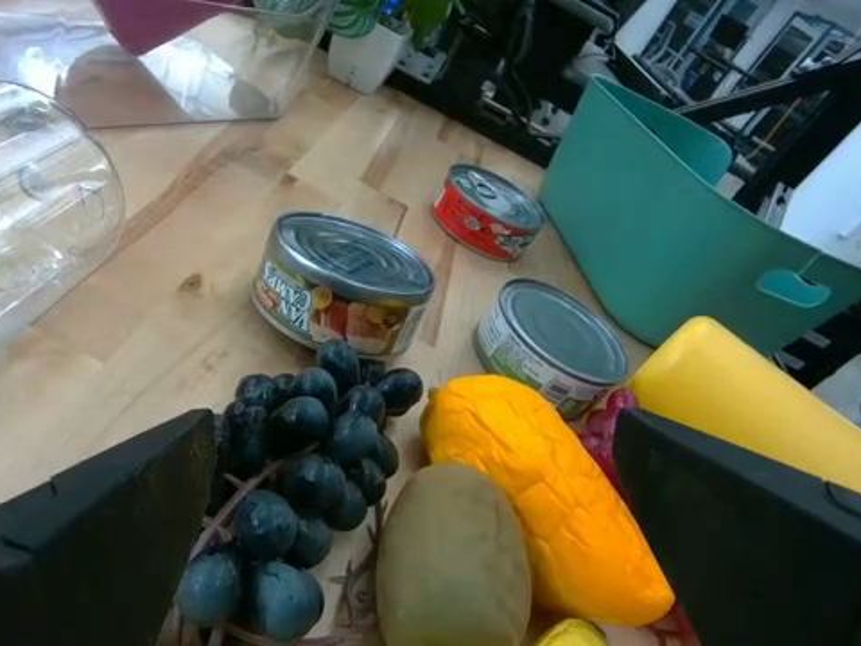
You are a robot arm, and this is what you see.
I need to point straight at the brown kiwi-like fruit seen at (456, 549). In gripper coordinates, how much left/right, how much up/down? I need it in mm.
17 millimeters to the right / 67 millimeters down
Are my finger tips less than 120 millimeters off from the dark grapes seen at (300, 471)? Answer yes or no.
yes
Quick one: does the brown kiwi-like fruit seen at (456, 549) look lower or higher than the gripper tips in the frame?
lower
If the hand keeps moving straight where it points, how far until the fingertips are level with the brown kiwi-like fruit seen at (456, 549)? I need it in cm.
4.6 centimeters
